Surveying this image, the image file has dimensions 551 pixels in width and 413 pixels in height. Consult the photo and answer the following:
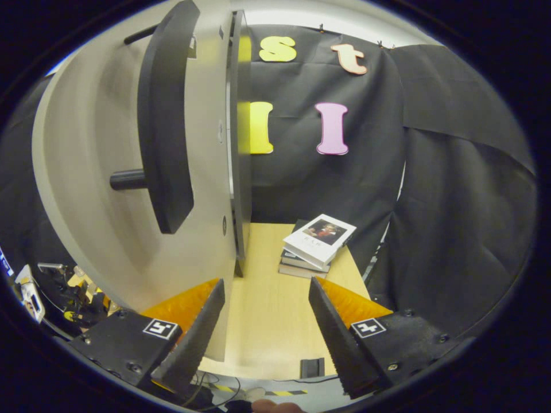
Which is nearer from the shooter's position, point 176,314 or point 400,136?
point 176,314

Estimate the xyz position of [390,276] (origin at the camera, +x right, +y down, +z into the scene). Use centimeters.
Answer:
(62.1, 41.3, 77.8)

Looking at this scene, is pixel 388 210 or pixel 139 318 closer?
pixel 139 318

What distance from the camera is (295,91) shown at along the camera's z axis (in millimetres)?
616

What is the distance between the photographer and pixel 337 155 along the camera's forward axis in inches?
27.79

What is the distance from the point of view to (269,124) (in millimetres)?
660

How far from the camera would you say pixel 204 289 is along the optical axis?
0.379 ft

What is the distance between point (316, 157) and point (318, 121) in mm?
173

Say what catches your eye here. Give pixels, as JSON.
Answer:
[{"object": "long black handle", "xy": [164, 125]}]

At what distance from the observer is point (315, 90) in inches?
24.22

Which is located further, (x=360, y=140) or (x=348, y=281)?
(x=360, y=140)

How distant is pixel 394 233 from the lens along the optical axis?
786 mm

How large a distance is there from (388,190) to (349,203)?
0.225 meters

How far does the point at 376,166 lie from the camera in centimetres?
72.6

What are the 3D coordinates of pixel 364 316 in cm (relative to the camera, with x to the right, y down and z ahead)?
(5.2, 7.0, 7.7)

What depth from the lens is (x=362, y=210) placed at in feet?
2.621

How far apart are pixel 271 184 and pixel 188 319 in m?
0.690
